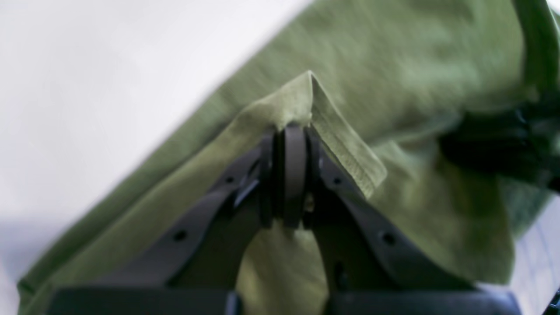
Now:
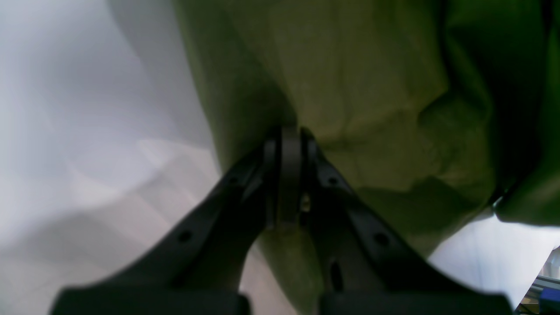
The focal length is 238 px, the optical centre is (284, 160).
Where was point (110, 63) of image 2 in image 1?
out of view
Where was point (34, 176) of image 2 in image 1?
out of view
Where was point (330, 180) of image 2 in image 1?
on the gripper
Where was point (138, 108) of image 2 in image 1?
out of view
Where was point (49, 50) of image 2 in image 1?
out of view
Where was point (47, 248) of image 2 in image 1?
out of view
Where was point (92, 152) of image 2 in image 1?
out of view
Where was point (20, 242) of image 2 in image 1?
out of view
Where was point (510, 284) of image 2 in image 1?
out of view
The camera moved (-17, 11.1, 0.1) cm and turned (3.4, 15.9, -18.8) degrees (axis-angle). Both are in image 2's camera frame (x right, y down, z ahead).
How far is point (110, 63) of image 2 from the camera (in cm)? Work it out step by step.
Same point in image 1: out of view, so can't triangulate
Depth by eye ≈ 8.9 cm
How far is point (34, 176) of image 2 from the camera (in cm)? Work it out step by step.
Same point in image 1: out of view, so can't triangulate
Depth by eye ≈ 8.4 cm
